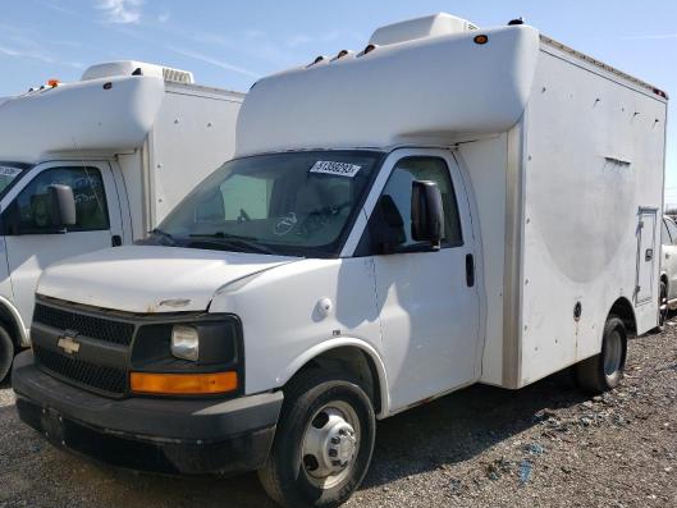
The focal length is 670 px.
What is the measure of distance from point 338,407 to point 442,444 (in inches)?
58.5

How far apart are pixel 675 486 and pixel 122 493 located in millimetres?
3630

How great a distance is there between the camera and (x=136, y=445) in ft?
11.3

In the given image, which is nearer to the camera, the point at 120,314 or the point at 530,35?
the point at 120,314

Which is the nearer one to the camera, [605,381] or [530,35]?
[530,35]

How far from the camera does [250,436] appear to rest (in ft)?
11.2

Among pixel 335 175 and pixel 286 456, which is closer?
pixel 286 456

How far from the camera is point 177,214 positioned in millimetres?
5029

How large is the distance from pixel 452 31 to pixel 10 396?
5.13 metres

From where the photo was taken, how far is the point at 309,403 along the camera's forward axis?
374 centimetres

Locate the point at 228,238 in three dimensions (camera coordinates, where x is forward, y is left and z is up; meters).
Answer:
(4.36, 0.71, 0.10)

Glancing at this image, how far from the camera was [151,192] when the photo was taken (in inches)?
284

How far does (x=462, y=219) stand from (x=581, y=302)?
5.40 ft

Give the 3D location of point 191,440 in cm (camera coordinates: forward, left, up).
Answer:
(332, 73, -93)

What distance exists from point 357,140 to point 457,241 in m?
1.02

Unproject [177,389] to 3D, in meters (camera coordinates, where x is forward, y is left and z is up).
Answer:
(3.44, 0.83, -0.70)

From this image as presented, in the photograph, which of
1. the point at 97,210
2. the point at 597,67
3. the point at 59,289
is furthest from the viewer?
the point at 97,210

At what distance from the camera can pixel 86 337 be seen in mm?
3816

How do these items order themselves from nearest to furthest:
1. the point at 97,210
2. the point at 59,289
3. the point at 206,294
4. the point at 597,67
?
1. the point at 206,294
2. the point at 59,289
3. the point at 597,67
4. the point at 97,210

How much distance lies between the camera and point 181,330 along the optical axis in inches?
137

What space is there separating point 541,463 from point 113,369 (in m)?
3.07

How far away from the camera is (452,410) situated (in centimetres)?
593

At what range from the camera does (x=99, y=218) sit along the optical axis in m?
7.22
